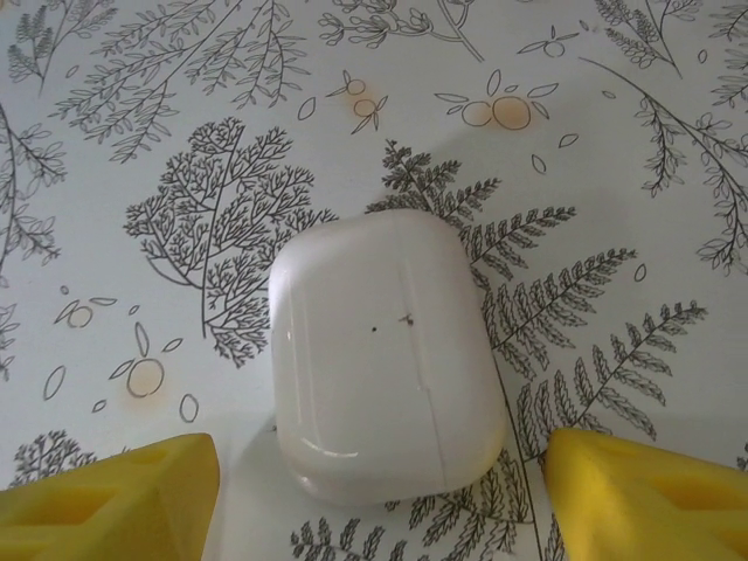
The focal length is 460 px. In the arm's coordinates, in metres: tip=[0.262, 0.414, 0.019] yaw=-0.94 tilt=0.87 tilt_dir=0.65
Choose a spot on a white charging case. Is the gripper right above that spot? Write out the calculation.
White charging case: at (386, 352)
Going straight down, the gripper lands at: (383, 454)
Offset right in the image: about 0.001 m
Offset up in the image: about 0.017 m
Image right, in the arm's axes = (cos(yaw), sin(yaw)) = (cos(-0.94), sin(-0.94)) = (0.590, -0.808)
Image up, in the arm's axes = (-sin(yaw), cos(yaw)) = (0.808, 0.590)
Move = offset right * image right + offset up * image up = 0.001 * (0.590, -0.808) + 0.017 * (0.808, 0.590) = (0.014, 0.009) m
Goal = tip + move = (0.262, 0.414) + (0.014, 0.009) = (0.276, 0.423) m
Length of the move = sqrt(0.014^2 + 0.009^2) = 0.017 m
Lined up (within 0.02 m)? 0.017 < 0.02, so yes
